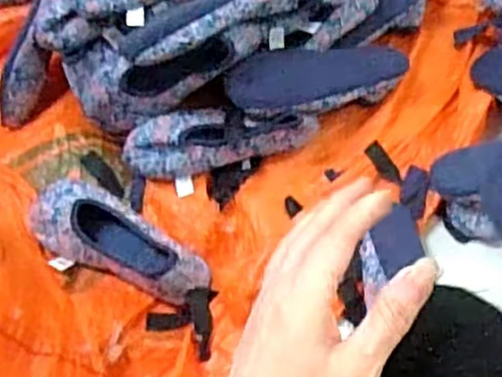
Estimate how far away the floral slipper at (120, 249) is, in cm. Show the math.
Opposite edges: (31, 205), (210, 281)
True size parallel to the image plane ≈ 24.0 cm
Apparent size = √((210 - 31)² + (281 - 205)²) = 194 px
Focal length ≈ 690 px
Distance from the camera = focal length · true size / apparent size = 690 · 24.0 / 194 = 85.4 cm
